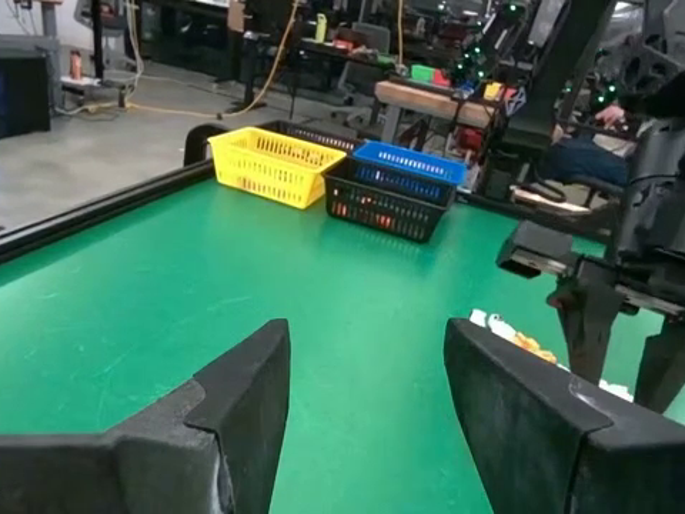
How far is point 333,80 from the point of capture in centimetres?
469.8

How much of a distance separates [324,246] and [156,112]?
12.434 ft

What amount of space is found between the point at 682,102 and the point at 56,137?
3.388 meters

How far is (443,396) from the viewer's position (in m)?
0.337

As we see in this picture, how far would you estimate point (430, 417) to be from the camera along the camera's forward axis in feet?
1.036

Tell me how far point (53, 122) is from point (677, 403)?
3.752 meters

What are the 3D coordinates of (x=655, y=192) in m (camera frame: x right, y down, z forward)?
(0.193, -0.040, 0.289)

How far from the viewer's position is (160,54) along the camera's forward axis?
4789mm

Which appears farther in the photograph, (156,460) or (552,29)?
(552,29)

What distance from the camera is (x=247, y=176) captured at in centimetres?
59.8

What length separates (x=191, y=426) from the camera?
5.9 cm

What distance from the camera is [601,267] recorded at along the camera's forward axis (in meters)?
0.293

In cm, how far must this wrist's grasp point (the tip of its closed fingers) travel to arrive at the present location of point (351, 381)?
23.4

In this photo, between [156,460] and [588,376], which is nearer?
[156,460]

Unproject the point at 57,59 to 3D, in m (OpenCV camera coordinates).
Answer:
(-1.982, -1.376, 3.117)

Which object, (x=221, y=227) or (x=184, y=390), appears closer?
(x=184, y=390)

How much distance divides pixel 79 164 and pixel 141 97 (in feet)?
5.561

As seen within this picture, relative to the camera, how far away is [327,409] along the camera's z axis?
30.4 centimetres

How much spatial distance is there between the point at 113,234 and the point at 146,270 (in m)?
0.076

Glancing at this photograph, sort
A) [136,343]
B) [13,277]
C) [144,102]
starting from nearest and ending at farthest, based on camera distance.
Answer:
[136,343] < [13,277] < [144,102]

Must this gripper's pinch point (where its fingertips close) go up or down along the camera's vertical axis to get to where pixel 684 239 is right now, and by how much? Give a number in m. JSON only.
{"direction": "up", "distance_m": 0.030}

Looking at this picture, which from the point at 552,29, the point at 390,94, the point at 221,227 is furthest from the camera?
the point at 390,94

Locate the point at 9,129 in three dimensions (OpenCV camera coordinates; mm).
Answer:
(-2033, -779, 2716)

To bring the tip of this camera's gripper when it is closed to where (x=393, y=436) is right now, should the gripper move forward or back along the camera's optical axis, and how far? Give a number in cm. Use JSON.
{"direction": "forward", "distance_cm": 18.5}

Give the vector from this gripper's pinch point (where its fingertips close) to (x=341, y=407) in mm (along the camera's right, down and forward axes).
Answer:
(-7, 81, 198)

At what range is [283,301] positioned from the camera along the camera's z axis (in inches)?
15.98

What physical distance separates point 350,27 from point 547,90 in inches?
137.84
